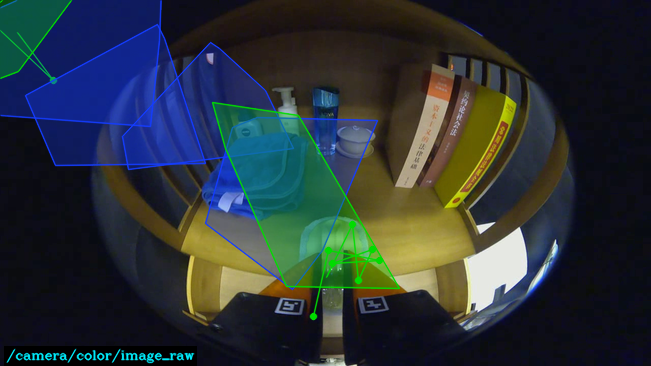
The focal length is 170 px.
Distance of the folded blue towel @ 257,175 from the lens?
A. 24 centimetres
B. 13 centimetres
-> A
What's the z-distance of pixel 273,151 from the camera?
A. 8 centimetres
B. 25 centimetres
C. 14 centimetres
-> B
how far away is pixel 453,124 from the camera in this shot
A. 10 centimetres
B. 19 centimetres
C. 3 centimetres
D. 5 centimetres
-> B
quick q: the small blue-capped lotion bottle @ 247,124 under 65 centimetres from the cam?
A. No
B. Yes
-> B
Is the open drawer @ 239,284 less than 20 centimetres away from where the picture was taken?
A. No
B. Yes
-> A
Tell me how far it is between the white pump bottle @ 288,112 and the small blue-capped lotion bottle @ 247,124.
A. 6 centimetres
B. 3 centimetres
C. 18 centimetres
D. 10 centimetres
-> D
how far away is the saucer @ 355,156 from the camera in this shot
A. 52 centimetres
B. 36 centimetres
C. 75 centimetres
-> B
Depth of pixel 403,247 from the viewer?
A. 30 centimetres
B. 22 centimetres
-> B
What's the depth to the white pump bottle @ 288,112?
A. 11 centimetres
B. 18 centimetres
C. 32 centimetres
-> C
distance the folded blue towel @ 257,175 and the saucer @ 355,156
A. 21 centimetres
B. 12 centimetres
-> A
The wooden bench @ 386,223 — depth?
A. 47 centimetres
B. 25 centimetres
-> B
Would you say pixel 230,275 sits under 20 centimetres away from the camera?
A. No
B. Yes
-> A
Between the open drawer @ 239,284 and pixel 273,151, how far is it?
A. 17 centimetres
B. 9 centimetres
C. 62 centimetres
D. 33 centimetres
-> D
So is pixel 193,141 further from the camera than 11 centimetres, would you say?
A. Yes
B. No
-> A
